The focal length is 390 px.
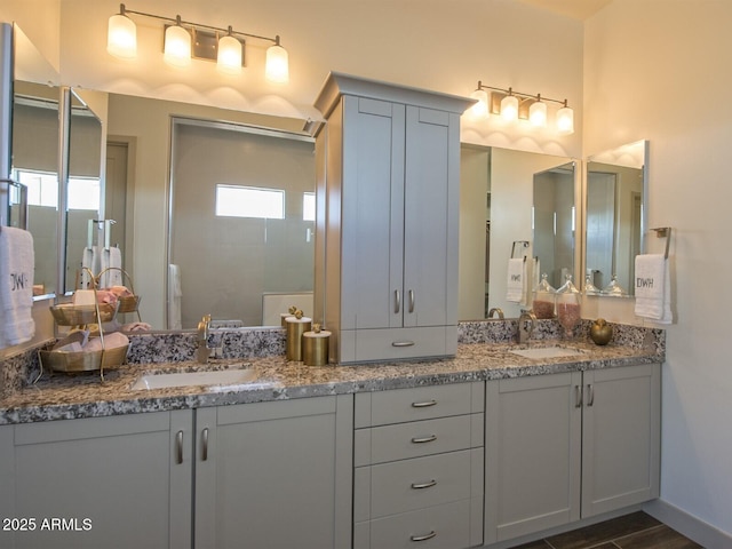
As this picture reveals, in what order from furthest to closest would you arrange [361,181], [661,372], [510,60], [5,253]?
[510,60] > [661,372] > [361,181] > [5,253]

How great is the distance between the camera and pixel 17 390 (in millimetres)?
1280

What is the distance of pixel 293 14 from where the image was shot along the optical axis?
6.46 feet

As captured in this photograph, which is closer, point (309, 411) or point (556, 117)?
point (309, 411)

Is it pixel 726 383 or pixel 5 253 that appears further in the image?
pixel 726 383

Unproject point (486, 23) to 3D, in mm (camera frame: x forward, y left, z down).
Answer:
(2385, -744, -1548)

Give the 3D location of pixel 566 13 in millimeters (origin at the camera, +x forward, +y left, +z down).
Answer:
(2572, -1335, -1739)

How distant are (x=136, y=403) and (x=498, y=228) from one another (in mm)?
2077

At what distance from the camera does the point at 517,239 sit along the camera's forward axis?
2.47 metres

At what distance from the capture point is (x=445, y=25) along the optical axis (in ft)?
7.47

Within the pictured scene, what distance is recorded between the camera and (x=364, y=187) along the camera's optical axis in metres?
1.73

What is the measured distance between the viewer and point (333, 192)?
182cm

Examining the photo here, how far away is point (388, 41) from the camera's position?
84.8 inches

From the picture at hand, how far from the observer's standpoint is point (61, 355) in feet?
4.48

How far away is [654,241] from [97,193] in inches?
111

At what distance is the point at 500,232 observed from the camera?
242cm

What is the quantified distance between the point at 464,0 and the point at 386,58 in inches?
26.4

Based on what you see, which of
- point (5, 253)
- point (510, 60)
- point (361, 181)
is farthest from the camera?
point (510, 60)

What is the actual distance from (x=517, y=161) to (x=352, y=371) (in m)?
1.77

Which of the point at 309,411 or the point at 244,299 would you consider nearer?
the point at 309,411

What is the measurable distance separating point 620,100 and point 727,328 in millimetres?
1457

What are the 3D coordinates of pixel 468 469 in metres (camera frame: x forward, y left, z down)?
(1.66, -0.44, 0.84)

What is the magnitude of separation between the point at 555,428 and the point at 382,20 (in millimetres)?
2306
